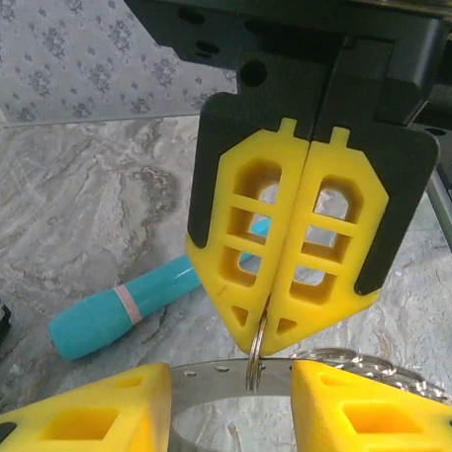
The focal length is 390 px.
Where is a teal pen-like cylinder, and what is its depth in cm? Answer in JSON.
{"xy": [90, 325], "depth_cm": 31.3}
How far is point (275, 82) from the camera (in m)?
0.084
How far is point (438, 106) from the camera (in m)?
0.106
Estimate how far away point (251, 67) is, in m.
0.087
